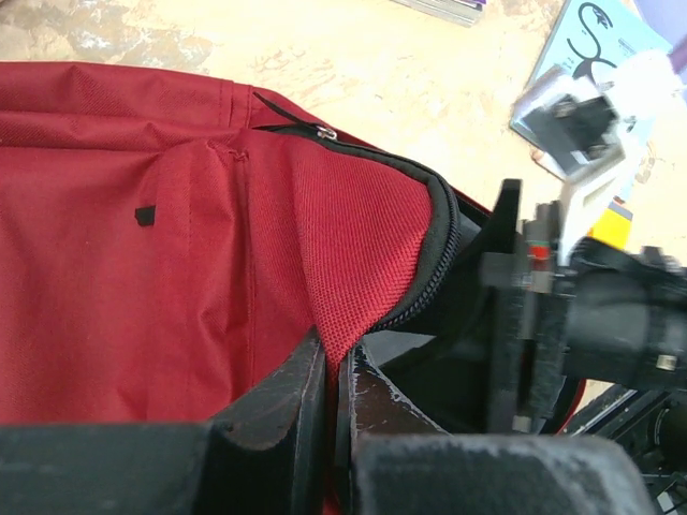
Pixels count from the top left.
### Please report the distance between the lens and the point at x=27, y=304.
30.1 centimeters

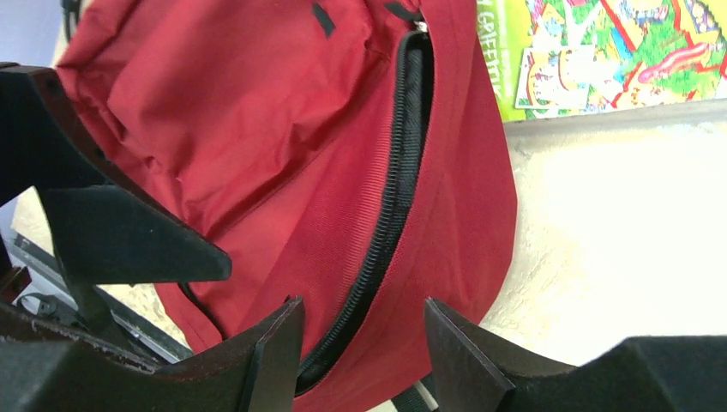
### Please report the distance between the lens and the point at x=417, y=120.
15.4 centimeters

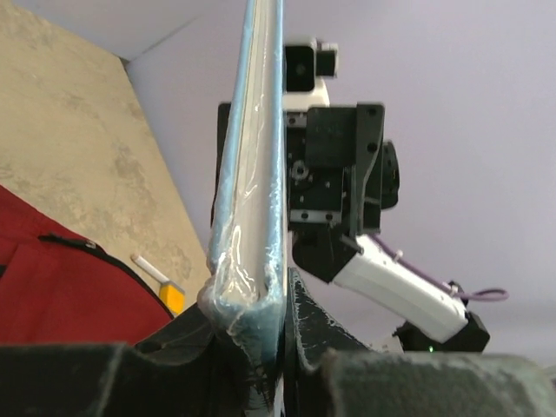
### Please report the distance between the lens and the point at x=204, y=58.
89.4 centimeters

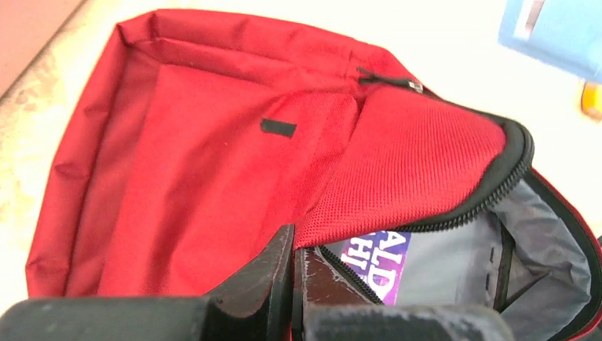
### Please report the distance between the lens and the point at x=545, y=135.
37.6 centimeters

